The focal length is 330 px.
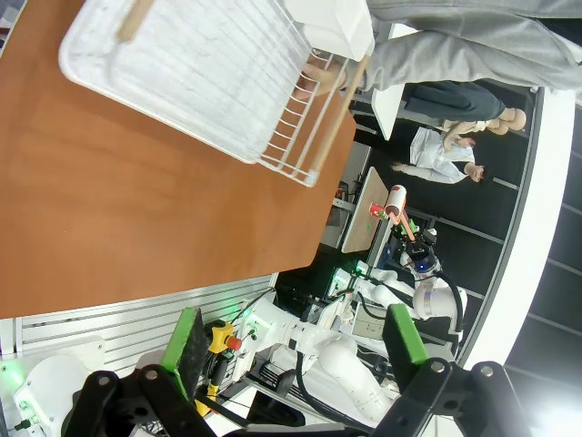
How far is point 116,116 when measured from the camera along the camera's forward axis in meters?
0.348

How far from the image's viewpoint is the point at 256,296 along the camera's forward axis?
114.4 centimetres

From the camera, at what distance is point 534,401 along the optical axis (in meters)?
2.711

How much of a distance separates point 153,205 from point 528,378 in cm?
416.9

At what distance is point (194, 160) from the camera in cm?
51.2

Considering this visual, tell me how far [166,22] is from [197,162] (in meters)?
0.237

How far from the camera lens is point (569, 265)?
265.1 centimetres

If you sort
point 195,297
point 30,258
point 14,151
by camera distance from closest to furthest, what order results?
1. point 14,151
2. point 30,258
3. point 195,297

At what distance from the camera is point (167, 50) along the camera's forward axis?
1.187 feet

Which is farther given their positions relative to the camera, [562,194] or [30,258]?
[562,194]

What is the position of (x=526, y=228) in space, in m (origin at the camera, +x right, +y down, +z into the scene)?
(2.429, 0.057, 2.784)

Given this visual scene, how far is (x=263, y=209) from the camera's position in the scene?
0.796 m

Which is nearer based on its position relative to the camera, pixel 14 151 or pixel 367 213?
pixel 14 151

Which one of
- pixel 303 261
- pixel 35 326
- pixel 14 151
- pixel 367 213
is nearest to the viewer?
pixel 14 151

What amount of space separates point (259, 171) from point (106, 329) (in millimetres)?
459

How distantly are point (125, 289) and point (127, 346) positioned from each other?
242 mm

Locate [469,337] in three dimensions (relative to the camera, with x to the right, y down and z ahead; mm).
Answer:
(1937, 1232, 3063)

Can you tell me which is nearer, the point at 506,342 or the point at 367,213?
the point at 367,213

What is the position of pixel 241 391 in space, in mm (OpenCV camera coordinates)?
(-198, 670, 1196)

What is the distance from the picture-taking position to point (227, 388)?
116.5 centimetres

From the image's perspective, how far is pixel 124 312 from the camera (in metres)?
0.581

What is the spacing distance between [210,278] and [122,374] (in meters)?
0.302

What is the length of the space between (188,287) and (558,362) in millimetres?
4167
